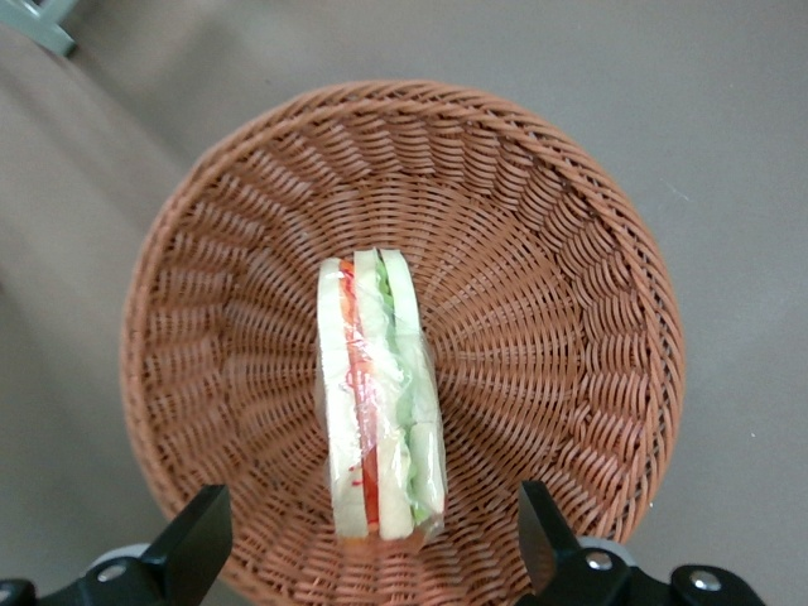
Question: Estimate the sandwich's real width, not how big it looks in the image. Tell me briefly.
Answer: Something like 4.9 centimeters.

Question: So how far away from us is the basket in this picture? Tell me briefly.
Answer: Its depth is about 28.3 centimeters.

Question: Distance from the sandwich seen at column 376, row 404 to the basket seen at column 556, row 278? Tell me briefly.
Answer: Estimated: 13.7 centimeters.

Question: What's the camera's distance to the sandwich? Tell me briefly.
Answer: Somewhere near 20.8 centimeters.

